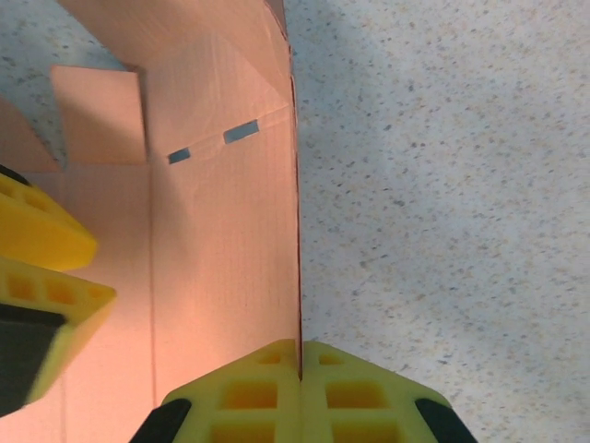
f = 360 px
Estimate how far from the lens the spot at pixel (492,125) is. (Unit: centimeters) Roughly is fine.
about 24 centimeters
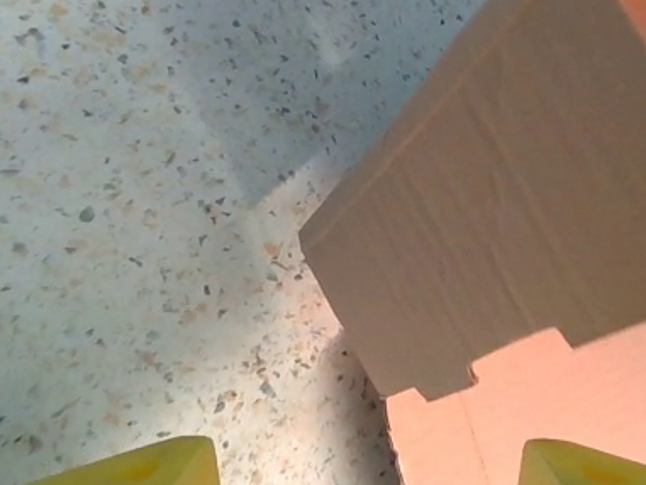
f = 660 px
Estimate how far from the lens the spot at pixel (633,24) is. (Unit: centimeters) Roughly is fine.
about 7 centimeters
